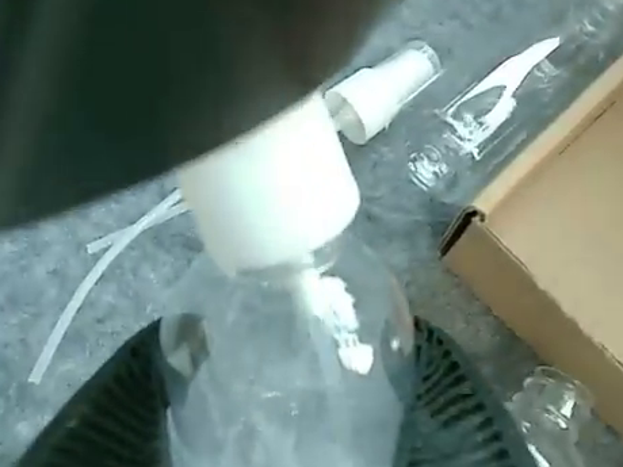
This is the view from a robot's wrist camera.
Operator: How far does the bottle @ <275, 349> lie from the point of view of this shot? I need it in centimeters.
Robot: about 9.0 centimeters
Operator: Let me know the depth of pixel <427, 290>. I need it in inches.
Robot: about 8.1 inches
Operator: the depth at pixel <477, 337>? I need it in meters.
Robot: about 0.202 meters
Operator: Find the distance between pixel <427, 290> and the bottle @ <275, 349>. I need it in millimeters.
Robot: about 125 millimeters
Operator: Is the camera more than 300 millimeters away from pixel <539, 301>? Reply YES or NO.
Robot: NO
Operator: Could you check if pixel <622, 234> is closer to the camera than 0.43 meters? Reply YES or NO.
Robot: YES
